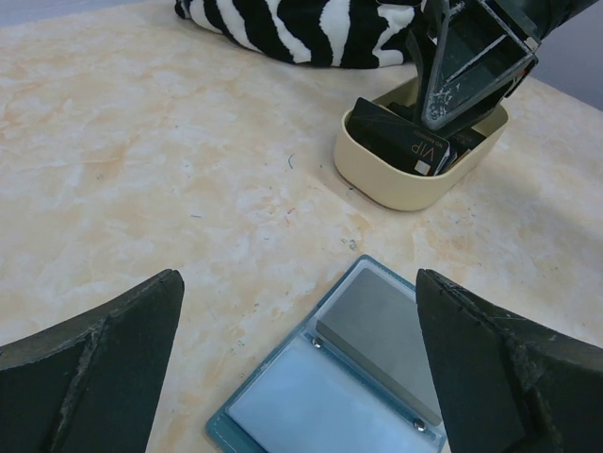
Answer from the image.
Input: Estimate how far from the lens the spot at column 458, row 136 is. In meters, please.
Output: Roughly 0.394 m.
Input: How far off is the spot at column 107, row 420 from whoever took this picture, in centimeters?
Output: Roughly 9.2 cm.
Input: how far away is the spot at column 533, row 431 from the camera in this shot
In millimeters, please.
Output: Roughly 74 mm.
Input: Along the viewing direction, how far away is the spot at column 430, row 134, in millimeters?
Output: Roughly 332 mm.
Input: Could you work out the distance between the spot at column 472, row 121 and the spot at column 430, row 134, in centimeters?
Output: Roughly 3.6 cm.
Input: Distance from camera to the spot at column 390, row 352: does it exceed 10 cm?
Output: Yes.
